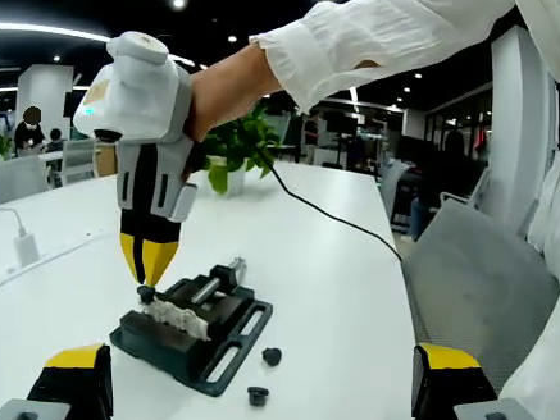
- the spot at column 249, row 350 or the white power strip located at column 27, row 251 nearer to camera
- The spot at column 249, row 350.
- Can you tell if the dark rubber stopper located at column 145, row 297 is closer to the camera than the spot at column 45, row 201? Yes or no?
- Yes.
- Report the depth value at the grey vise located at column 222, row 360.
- Approx. 0.229 m.
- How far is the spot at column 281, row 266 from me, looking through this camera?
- Approx. 0.439 m.
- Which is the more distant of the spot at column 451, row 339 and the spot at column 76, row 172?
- The spot at column 76, row 172.
